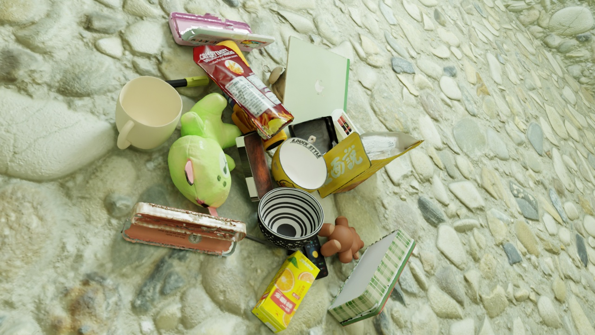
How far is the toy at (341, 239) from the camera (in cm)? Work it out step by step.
Edges: (342, 215), (342, 262)
Actual size ≈ 9.4 cm
Size in the image = 262 - 215 = 47 px
Focal length ≈ 430 px
Depth = focal length * actual size / size in the image = 430 * 9.4 / 47 = 86.0 cm
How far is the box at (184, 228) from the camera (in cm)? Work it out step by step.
Edges: (127, 220), (243, 239)
Actual size ≈ 18.5 cm
Size in the image = sqrt((243 - 127)^2 + (239 - 220)^2) = 118 px
Depth = focal length * actual size / size in the image = 430 * 18.5 / 118 = 67.4 cm
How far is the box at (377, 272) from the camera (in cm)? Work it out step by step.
Edges: (402, 230), (342, 325)
Actual size ≈ 21.8 cm
Size in the image = sqrt((402 - 342)^2 + (325 - 230)^2) = 112 px
Depth = focal length * actual size / size in the image = 430 * 21.8 / 112 = 83.7 cm
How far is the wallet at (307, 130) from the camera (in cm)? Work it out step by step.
Edges: (290, 137), (334, 125)
Actual size ≈ 9.9 cm
Size in the image = sqrt((334 - 290)^2 + (137 - 125)^2) = 46 px
Depth = focal length * actual size / size in the image = 430 * 9.9 / 46 = 92.5 cm
